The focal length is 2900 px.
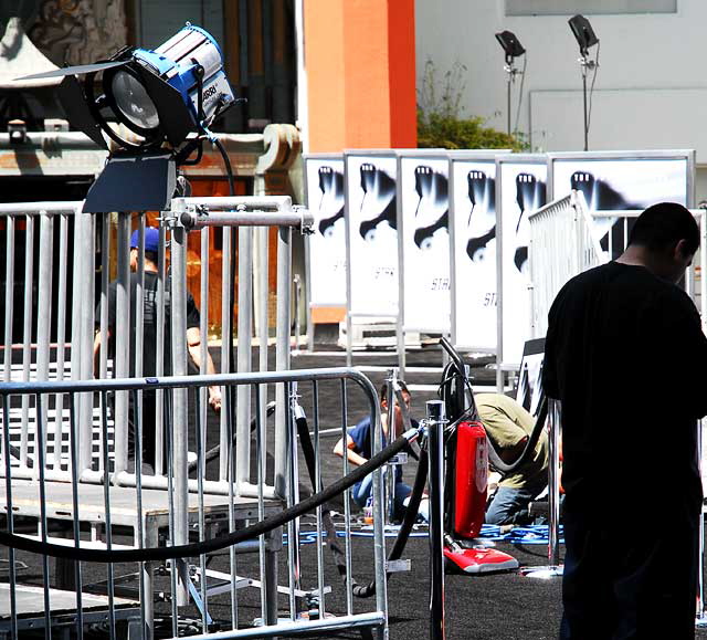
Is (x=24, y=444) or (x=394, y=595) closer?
(x=24, y=444)

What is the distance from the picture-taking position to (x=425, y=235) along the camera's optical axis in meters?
31.9

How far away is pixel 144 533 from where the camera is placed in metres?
9.36

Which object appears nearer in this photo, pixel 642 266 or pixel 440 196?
pixel 642 266

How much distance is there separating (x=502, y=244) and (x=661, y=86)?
29.5 meters

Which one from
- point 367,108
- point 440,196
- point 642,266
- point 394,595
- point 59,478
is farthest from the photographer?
point 367,108

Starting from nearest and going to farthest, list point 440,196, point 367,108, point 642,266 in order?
point 642,266 → point 440,196 → point 367,108

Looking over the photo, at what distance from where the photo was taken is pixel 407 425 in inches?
680

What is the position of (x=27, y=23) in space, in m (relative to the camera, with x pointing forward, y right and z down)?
(44.53, -5.02, -4.55)

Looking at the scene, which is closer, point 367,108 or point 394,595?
point 394,595

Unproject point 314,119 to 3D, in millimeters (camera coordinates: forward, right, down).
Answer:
(43437, -588, -2998)

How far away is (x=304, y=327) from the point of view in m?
45.2

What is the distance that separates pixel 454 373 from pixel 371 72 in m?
28.2

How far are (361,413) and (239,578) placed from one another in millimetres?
14233

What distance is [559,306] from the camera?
970 centimetres

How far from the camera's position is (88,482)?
10.9 metres

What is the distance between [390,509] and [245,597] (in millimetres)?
3157

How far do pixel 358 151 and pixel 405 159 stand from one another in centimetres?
125

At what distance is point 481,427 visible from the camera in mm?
14227

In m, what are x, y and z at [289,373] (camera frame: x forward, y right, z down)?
(9.23, -0.20, 0.17)

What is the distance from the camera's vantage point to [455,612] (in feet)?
43.3

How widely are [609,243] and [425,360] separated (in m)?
16.0

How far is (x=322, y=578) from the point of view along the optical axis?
9.75 meters
